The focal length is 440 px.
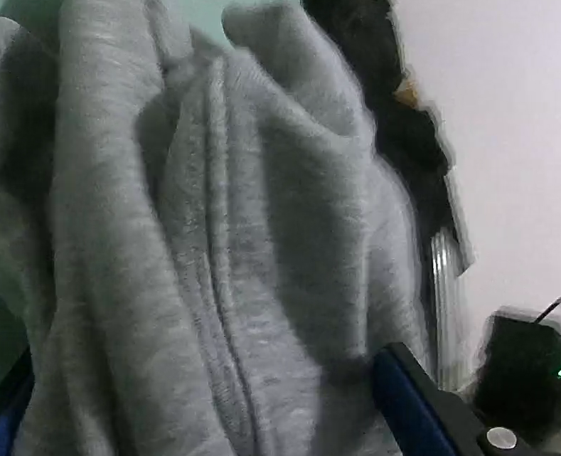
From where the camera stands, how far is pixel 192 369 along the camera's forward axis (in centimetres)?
8.2

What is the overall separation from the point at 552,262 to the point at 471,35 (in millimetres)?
1245

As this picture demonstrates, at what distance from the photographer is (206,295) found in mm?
92

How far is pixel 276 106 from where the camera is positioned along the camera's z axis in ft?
0.327

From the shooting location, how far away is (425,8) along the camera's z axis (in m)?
2.227

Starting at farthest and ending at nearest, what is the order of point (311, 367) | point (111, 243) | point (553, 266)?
point (553, 266), point (311, 367), point (111, 243)

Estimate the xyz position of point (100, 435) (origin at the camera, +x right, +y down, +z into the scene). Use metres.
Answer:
(-0.036, 0.043, 0.078)

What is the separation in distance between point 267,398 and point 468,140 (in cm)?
217.2

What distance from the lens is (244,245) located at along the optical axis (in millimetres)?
99

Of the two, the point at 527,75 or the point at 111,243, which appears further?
the point at 527,75

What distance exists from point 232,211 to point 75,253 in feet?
0.119

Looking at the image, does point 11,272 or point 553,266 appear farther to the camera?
point 553,266

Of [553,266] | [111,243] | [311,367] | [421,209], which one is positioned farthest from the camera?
[553,266]

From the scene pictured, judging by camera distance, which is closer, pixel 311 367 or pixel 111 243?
pixel 111 243

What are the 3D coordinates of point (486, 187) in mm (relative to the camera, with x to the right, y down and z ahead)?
(988, -188, 1929)

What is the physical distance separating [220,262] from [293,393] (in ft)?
0.120

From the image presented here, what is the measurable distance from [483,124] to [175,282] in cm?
222.2

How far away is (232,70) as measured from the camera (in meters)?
0.096

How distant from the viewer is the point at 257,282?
101mm

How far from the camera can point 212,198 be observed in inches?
3.68

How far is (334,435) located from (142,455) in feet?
0.161

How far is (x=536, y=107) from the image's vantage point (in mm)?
1873

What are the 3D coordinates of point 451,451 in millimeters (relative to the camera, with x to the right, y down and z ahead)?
(35, 42, 73)
